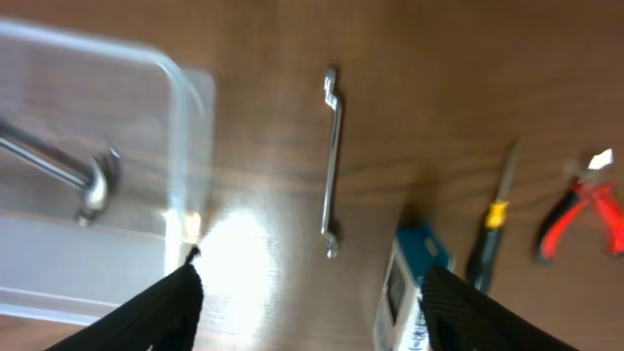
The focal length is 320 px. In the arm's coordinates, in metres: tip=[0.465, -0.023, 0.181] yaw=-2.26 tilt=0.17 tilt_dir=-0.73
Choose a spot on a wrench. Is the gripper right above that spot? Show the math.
Wrench: pixel (332, 100)
Spot straight below the gripper: (309, 158)
Gap right in the picture ≈ 0.020 m
Gap up in the picture ≈ 0.050 m
Picture right, in the arm's axes = (cos(yaw), sin(yaw)) = (cos(-2.26), sin(-2.26)) = (-0.636, -0.772)
Picture up, in the arm's axes = (-sin(yaw), cos(yaw)) = (0.772, -0.636)
Move = gap right × picture right + gap up × picture up = 0.020 × (-0.636, -0.772) + 0.050 × (0.772, -0.636) = (0.026, -0.047) m
New position = tip + move = (0.465, -0.023) + (0.026, -0.047) = (0.491, -0.070) m
Distance to move = √(0.026² + (-0.047)²) = 0.054 m
Lined up (within 0.02 m)? 0.054 ≥ 0.02, so no
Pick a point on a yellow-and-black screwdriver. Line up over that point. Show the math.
Yellow-and-black screwdriver: pixel (482, 259)
Spot straight below the gripper: (309, 158)
Gap right in the picture ≈ 0.160 m
Gap up in the picture ≈ -0.092 m
Picture right, in the arm's axes = (cos(yaw), sin(yaw)) = (cos(-2.26), sin(-2.26)) = (-0.636, -0.772)
Picture up, in the arm's axes = (-sin(yaw), cos(yaw)) = (0.772, -0.636)
Move = gap right × picture right + gap up × picture up = 0.160 × (-0.636, -0.772) + (-0.092) × (0.772, -0.636) = (-0.173, -0.065) m
New position = tip + move = (0.465, -0.023) + (-0.173, -0.065) = (0.292, -0.088) m
Distance to move = √((-0.173)² + (-0.065)²) = 0.185 m
Lined up already (within 0.02 m)? 0.185 ≥ 0.02, so no
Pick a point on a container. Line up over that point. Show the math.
Container: pixel (98, 96)
Spot straight below the gripper: (309, 158)
Gap right in the picture ≈ -0.180 m
Gap up in the picture ≈ 0.055 m
Picture right, in the arm's axes = (cos(yaw), sin(yaw)) = (cos(-2.26), sin(-2.26)) = (-0.636, -0.772)
Picture up, in the arm's axes = (-sin(yaw), cos(yaw)) = (0.772, -0.636)
Move = gap right × picture right + gap up × picture up = -0.180 × (-0.636, -0.772) + 0.055 × (0.772, -0.636) = (0.157, 0.104) m
New position = tip + move = (0.465, -0.023) + (0.157, 0.104) = (0.622, 0.081) m
Distance to move = √(0.157² + 0.104²) = 0.188 m
Lined up already (within 0.02 m)? 0.188 ≥ 0.02, so no
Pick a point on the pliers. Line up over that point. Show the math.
Pliers: pixel (586, 193)
Spot straight below the gripper: (309, 158)
Gap right in the picture ≈ 0.245 m
Gap up in the picture ≈ -0.028 m
Picture right, in the arm's axes = (cos(yaw), sin(yaw)) = (cos(-2.26), sin(-2.26)) = (-0.636, -0.772)
Picture up, in the arm's axes = (-sin(yaw), cos(yaw)) = (0.772, -0.636)
Move = gap right × picture right + gap up × picture up = 0.245 × (-0.636, -0.772) + (-0.028) × (0.772, -0.636) = (-0.177, -0.171) m
New position = tip + move = (0.465, -0.023) + (-0.177, -0.171) = (0.288, -0.194) m
Distance to move = √((-0.177)² + (-0.171)²) = 0.246 m
Lined up already (within 0.02 m)? 0.246 ≥ 0.02, so no
